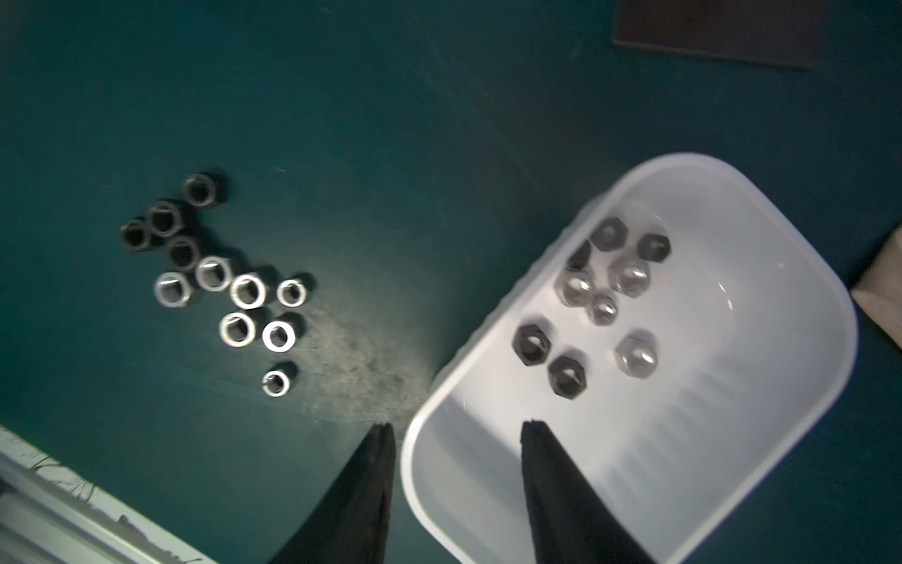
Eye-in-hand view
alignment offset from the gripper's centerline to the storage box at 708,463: Right by 6.3 inches, then down by 4.0 inches.
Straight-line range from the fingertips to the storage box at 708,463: 8.0 inches.
